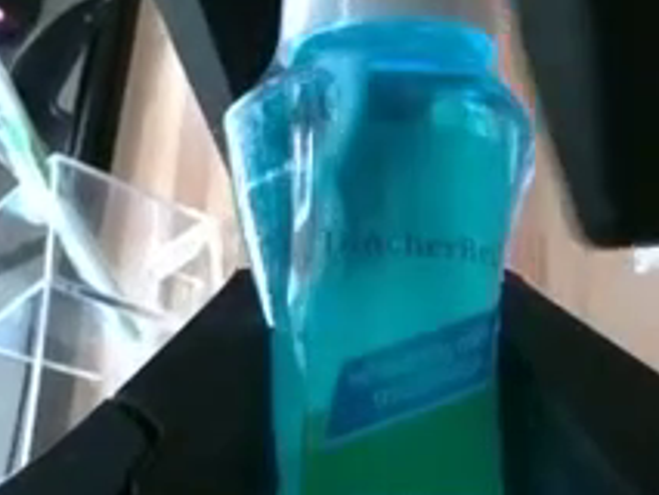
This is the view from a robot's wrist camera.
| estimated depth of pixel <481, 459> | 9.0 centimeters |
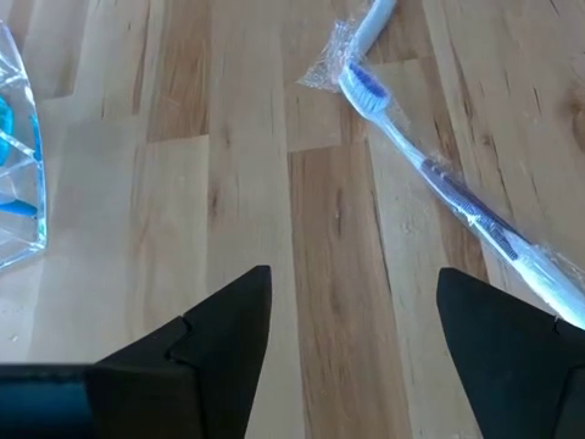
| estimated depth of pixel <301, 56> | 23.5 centimeters |
